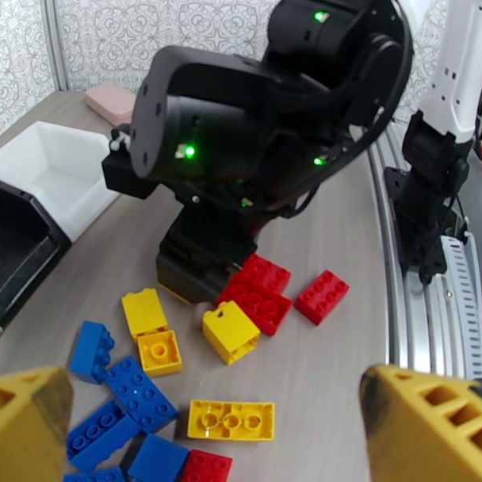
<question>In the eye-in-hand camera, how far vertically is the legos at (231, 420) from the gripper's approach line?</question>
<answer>Down 0.15 m</answer>
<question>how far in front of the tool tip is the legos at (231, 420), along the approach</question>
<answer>0.07 m</answer>
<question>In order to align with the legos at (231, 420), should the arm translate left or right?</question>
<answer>Right</answer>
